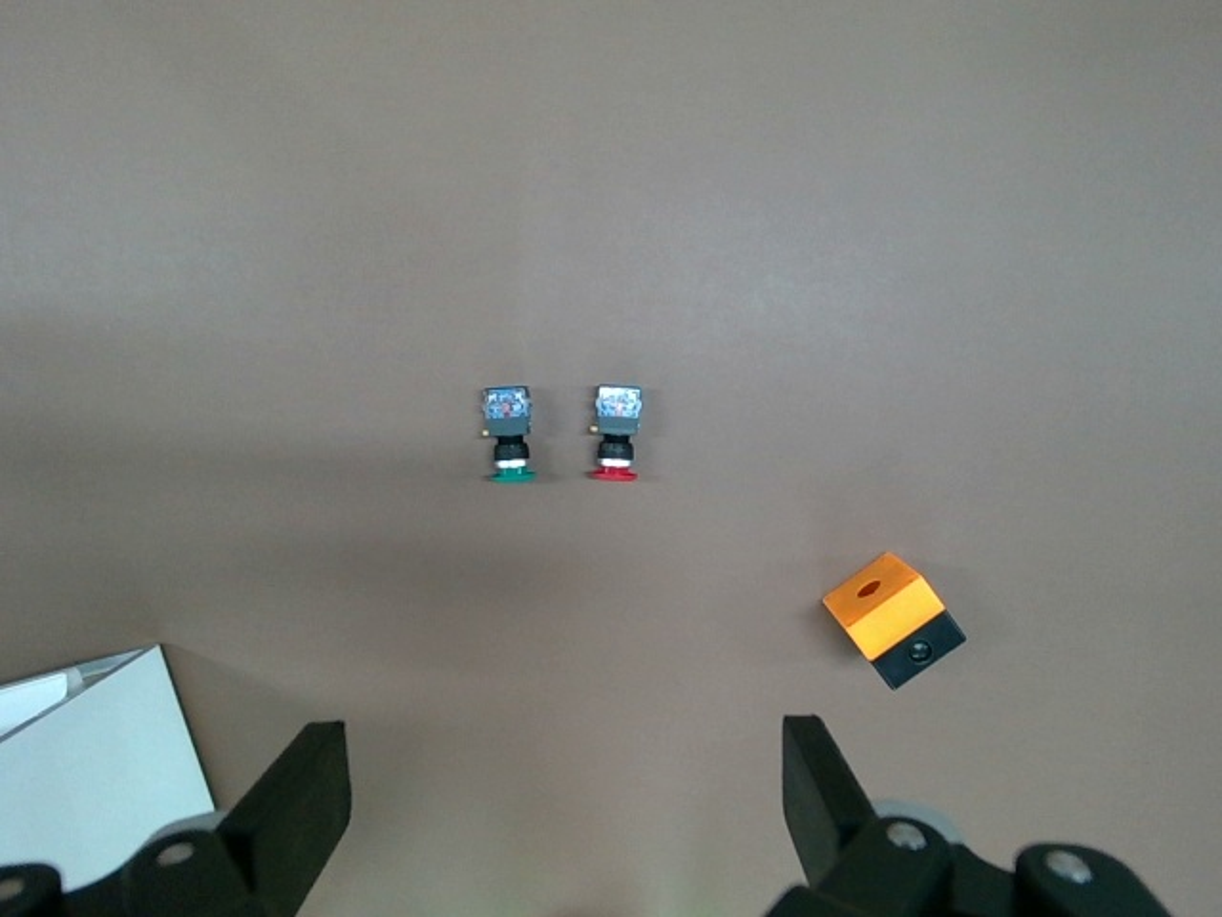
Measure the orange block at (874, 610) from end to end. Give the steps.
Real size ~ 7.2 cm
Endpoints: (846, 631), (921, 575)
Apparent size = sqrt((921 - 846)**2 + (631 - 575)**2) = 94 px
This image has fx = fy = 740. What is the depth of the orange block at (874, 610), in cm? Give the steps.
Distance = focal length * real size / apparent size = 740 * 7.2 / 94 = 56.7 cm
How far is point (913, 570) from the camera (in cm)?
58.0
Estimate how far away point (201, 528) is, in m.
0.64
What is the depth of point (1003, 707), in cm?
66.0
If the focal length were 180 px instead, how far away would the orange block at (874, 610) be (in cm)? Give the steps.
Distance = focal length * real size / apparent size = 180 * 7.2 / 94 = 13.8 cm
